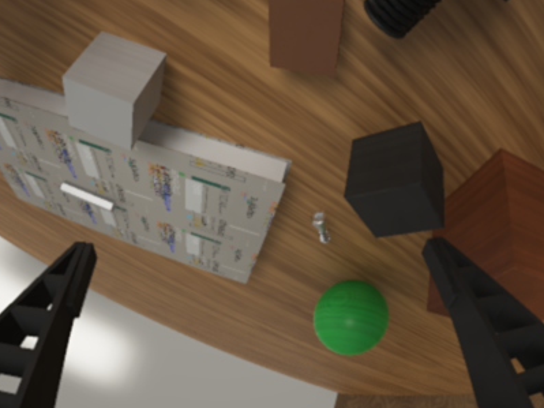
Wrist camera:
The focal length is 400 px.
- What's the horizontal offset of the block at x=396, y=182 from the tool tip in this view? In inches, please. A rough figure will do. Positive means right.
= 2
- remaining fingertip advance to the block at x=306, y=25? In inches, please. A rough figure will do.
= 2
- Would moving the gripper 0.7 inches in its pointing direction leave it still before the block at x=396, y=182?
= yes
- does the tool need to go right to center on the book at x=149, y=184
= no
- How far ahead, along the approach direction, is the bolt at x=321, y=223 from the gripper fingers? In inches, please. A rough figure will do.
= 3
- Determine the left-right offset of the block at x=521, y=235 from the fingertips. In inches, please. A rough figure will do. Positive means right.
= 4
